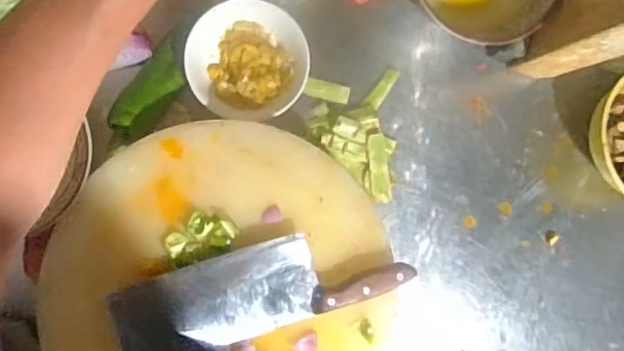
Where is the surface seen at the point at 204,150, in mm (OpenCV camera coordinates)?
(-124, -29, 622)

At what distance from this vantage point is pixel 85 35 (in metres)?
0.313

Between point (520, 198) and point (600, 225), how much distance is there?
0.410 ft

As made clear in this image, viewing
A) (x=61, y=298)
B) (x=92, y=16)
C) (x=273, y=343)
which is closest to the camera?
(x=92, y=16)

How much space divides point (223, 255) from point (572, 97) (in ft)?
1.807

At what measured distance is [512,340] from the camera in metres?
0.785

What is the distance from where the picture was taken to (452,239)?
30.05 inches

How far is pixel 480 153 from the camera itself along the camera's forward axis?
779 millimetres

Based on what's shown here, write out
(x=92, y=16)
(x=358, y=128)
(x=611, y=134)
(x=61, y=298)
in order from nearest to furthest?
(x=92, y=16)
(x=61, y=298)
(x=358, y=128)
(x=611, y=134)

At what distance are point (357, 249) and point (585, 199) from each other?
0.362 metres

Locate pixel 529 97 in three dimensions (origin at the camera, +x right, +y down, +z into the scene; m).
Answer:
(0.296, -0.108, 0.792)

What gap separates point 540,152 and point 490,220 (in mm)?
119

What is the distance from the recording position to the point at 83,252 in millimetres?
583

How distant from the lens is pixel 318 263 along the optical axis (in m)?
0.645

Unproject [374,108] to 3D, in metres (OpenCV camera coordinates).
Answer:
(0.080, -0.088, 0.727)

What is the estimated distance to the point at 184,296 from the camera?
61.0 centimetres

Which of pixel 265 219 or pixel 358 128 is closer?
pixel 265 219

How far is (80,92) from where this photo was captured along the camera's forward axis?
0.330 meters

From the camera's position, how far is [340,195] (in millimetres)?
656

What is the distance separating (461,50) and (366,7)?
145 mm

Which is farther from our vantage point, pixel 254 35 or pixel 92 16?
pixel 254 35

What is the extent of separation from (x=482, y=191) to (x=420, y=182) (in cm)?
8.9

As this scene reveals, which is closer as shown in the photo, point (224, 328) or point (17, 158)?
point (17, 158)
